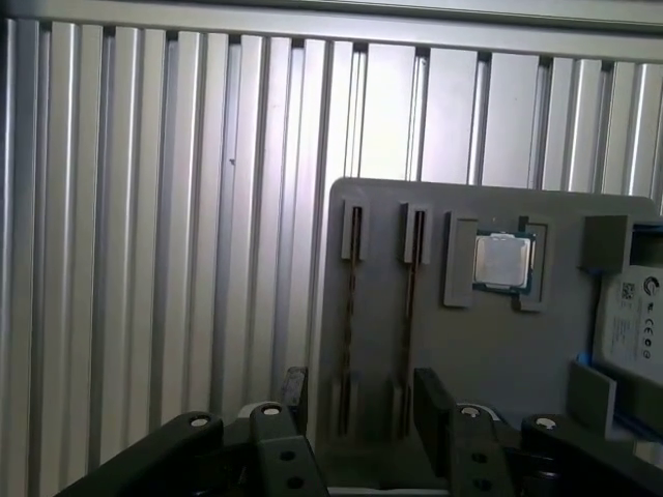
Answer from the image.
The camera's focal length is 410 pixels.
1. Which of these two is further from the camera: the grey holder @ (487, 361), the silver hard drive @ (632, 321)?
grey holder
2. How far is the ram @ (351, 311) from where the picture was taken? Answer in mm. Digits only.
253
3. What is the depth value of the processor chip @ (505, 260)? Answer in mm. Digits only.
244
4. Pixel (176, 317) is how far from the camera? Answer in mm. Digits only.
260
5. Give the depth of pixel (454, 231) relative to the camera. Answer in mm. Digits only.
242
6. Estimate, in the real 3D scene, the distance from the processor chip @ (505, 260) to the grey holder @ (487, 361). Answer in mm. Digits only.
66
7. What depth does the camera see pixel (414, 22) at? Answer in mm. Digits only.
253
8. Taking depth into account, what's the distance between the silver hard drive @ (632, 321) and the ram @ (351, 311)? Answer in mm. Digits only.
156
